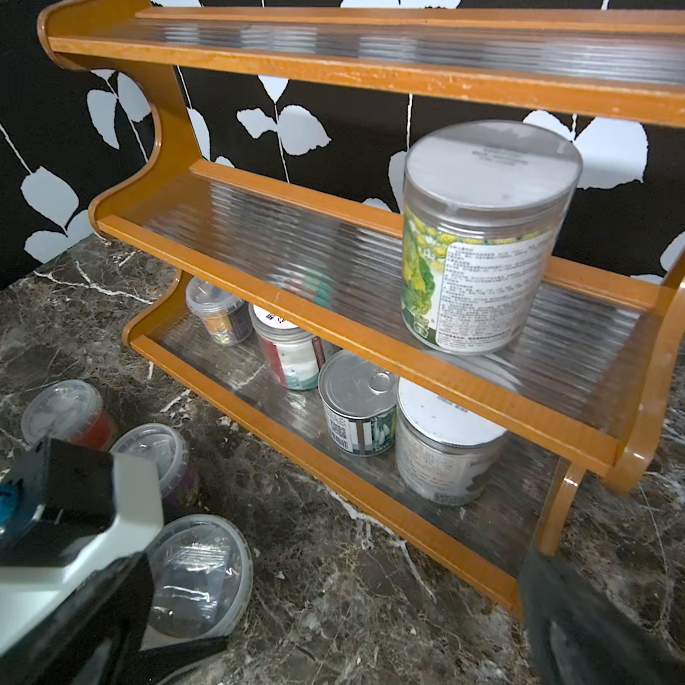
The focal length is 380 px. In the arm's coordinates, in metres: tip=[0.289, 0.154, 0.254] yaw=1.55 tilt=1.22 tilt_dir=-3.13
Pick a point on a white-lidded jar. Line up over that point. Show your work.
White-lidded jar: at (490, 174)
Spot straight below the gripper: (366, 680)
Gap right in the image ≈ 0.078 m
Gap up in the image ≈ 0.159 m
Image right, in the arm's axes = (cos(yaw), sin(yaw)) = (cos(1.55), sin(1.55)) = (0.021, 1.000)
Image up, in the arm's axes = (-sin(yaw), cos(yaw)) = (-1.000, 0.021)
Move = gap right · image right + gap up · image up = 0.078 · (0.021, 1.000) + 0.159 · (-1.000, 0.021) = (-0.157, 0.081) m
Goal = tip + move = (0.289, 0.154) + (-0.157, 0.081) = (0.132, 0.235) m
Distance to move = √((-0.157)² + 0.081²) = 0.177 m
Already lined up (within 0.02 m)? 0.177 ≥ 0.02, so no
